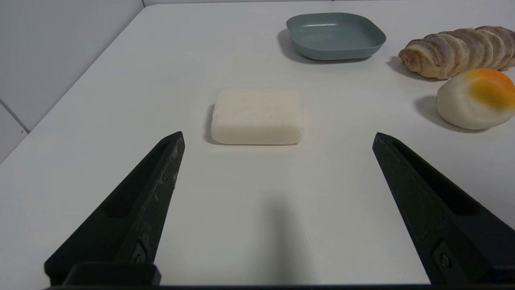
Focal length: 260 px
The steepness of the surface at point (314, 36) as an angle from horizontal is 8 degrees.
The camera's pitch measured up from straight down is 45 degrees.
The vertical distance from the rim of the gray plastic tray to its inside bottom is 20 mm.
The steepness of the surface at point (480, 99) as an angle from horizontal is 50 degrees.
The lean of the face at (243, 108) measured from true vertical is 87 degrees.
